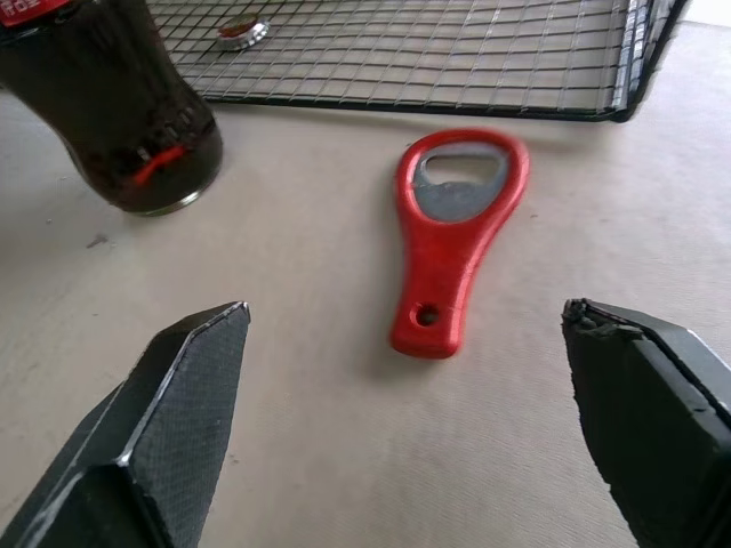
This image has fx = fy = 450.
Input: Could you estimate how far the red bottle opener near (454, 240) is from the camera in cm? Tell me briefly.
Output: Roughly 14.5cm.
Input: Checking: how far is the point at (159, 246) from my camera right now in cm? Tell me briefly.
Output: Roughly 17.9cm from the viewpoint.
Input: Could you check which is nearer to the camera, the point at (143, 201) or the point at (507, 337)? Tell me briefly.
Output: The closer one is the point at (507, 337).
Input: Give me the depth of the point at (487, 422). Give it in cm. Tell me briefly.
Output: About 11.6cm from the camera.
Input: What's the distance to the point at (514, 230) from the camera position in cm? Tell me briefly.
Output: About 14.7cm from the camera.
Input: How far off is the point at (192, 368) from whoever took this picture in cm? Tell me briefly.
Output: It's 7.2cm away.
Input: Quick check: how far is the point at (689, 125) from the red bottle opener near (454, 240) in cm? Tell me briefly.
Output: Best guess: 9.5cm.
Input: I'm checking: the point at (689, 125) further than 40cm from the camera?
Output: no
